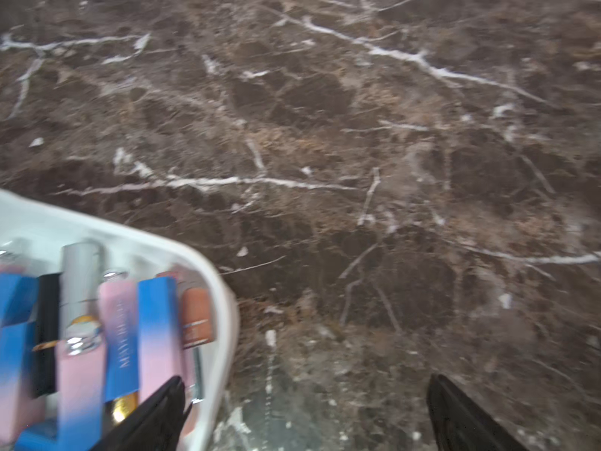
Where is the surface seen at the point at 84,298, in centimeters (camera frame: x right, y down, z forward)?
(-15.0, 4.8, 18.0)

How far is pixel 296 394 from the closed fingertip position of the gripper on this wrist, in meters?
0.113

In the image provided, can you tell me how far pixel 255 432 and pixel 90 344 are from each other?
12.0cm

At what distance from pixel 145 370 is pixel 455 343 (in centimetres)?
21.9

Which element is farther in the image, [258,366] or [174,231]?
[174,231]

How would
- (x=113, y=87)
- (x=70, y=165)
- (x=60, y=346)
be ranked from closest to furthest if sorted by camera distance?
1. (x=60, y=346)
2. (x=70, y=165)
3. (x=113, y=87)

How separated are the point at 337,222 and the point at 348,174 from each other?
0.045 m

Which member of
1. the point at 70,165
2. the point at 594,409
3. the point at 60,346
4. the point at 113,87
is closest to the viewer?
the point at 60,346

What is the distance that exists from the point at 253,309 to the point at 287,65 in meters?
0.232

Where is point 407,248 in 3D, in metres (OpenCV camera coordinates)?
(0.091, 0.018, 0.213)

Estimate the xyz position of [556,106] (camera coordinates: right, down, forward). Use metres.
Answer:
(0.257, -0.111, 0.247)

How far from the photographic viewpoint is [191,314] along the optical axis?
0.599ft

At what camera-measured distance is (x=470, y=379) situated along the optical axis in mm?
185

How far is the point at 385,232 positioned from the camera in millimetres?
218

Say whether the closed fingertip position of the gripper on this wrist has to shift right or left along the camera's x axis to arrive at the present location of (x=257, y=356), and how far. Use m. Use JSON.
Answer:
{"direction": "left", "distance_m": 0.036}

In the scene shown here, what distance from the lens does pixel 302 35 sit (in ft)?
0.918

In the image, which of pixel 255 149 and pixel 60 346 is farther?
pixel 255 149

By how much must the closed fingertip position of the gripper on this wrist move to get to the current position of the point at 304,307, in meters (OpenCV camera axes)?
(0.001, 0.010, 0.108)

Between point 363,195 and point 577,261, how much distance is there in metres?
0.185

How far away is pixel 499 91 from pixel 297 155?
0.708ft

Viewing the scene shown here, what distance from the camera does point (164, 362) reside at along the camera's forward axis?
160 mm

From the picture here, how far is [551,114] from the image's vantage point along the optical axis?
0.244 m

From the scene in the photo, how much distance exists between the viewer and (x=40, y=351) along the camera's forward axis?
181mm

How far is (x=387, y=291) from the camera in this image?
204 millimetres

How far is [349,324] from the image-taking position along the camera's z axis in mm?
198

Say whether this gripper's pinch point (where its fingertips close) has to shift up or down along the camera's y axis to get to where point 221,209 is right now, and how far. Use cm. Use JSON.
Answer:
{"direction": "up", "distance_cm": 6.4}

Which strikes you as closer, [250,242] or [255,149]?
[250,242]
